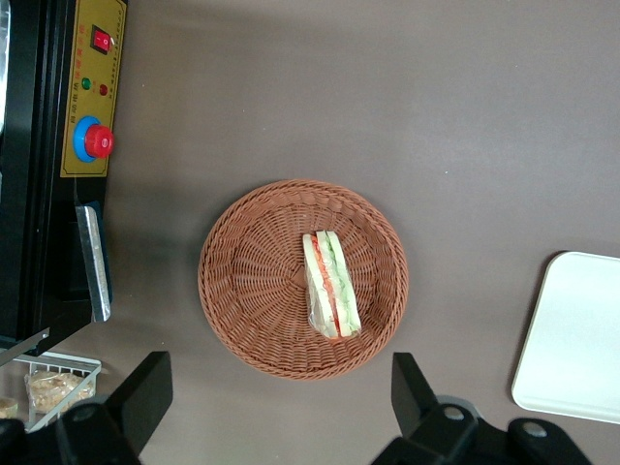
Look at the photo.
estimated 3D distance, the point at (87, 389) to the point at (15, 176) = 0.374 m.
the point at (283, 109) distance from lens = 0.529 m.
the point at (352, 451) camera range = 0.641 m.
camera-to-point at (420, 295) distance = 0.577 m.
